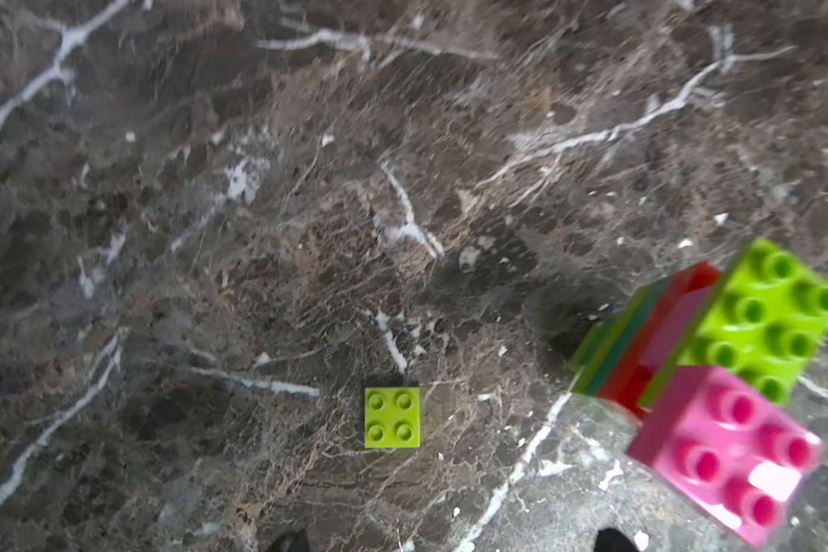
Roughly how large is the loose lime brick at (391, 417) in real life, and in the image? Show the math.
True size ≈ 3.3 cm
Edges: (363, 417), (421, 417)
Size in the image = 421 - 363 = 58 px
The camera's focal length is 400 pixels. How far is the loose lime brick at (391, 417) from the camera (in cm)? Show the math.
Depth = focal length × true size / size in the image = 400 × 3.3 / 58 = 22.8 cm
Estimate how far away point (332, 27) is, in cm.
28.0
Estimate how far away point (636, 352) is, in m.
0.161
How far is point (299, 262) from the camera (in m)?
0.261
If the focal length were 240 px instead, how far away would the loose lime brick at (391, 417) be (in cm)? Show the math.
Depth = focal length × true size / size in the image = 240 × 3.3 / 58 = 13.7 cm
